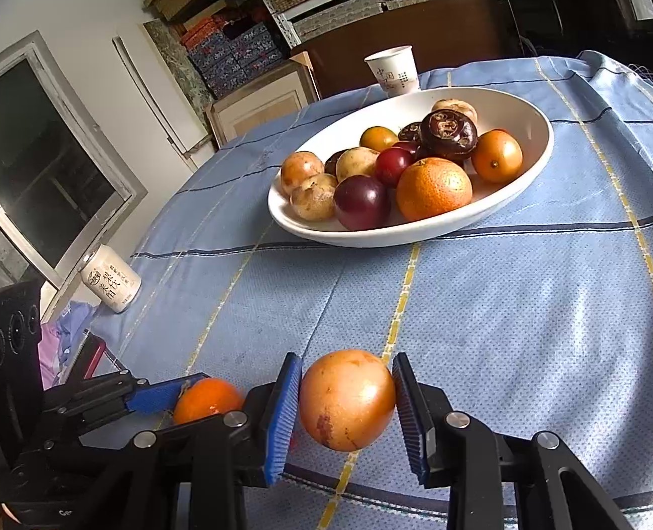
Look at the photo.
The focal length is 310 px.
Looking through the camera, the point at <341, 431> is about 98 mm away.
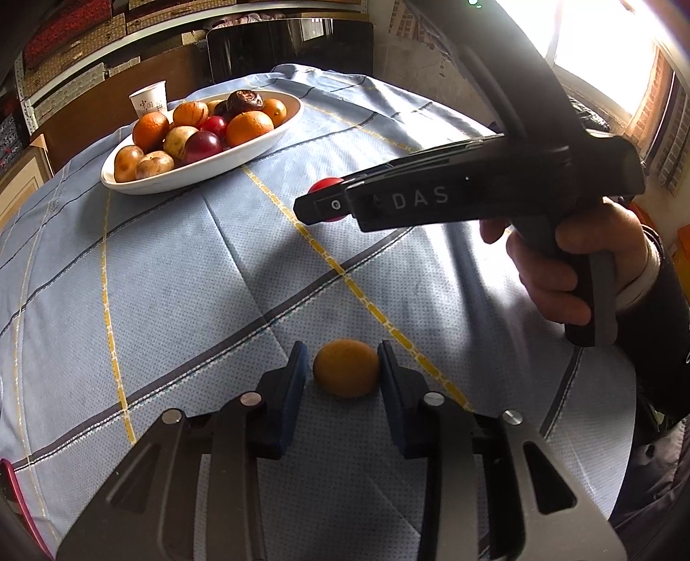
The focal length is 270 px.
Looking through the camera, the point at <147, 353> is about 124 mm away.
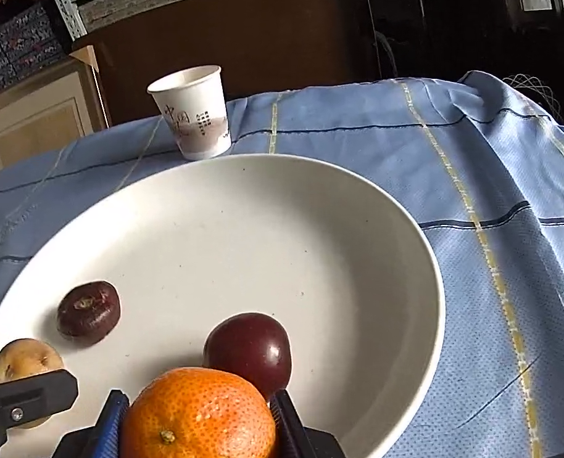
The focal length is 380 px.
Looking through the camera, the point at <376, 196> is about 224 mm away.
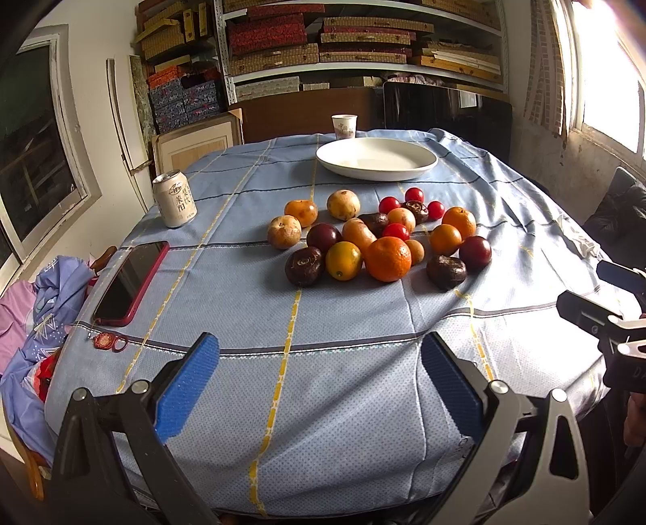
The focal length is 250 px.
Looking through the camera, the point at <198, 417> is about 139 mm away.
